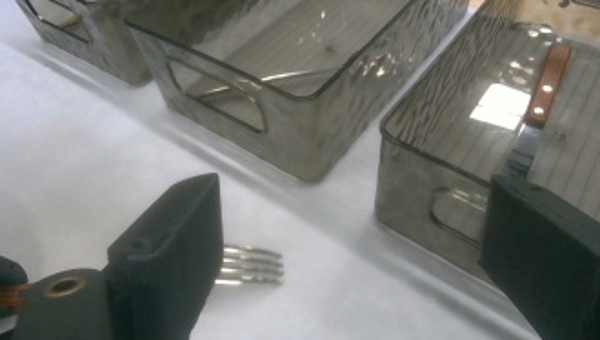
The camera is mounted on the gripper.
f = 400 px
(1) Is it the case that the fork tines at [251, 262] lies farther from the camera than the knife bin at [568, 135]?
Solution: no
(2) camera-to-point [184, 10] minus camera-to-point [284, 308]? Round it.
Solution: 8 centimetres farther.
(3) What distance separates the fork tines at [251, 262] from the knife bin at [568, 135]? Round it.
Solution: That's roughly 23 centimetres.
